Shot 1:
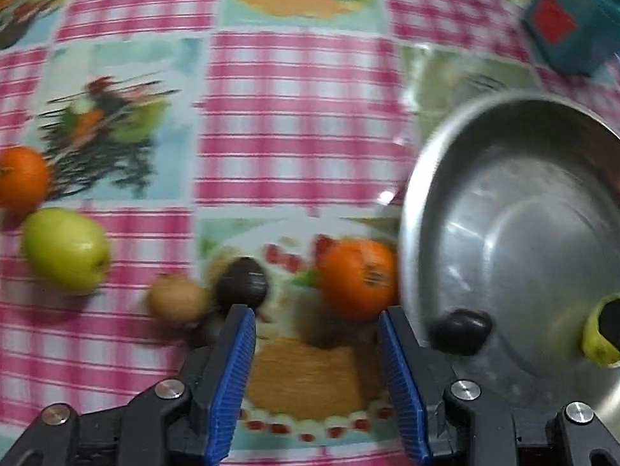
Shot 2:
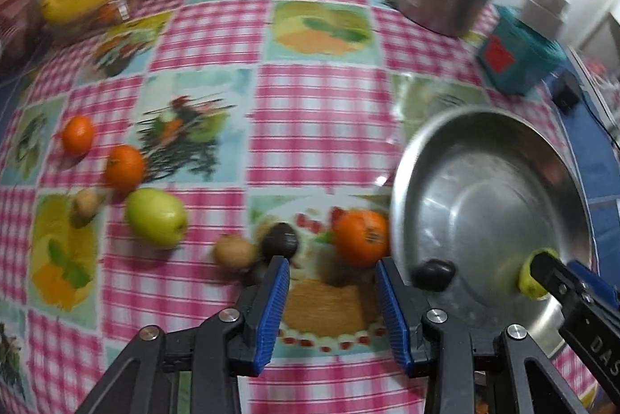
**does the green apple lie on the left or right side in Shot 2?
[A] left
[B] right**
A

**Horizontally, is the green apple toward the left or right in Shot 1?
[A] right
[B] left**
B

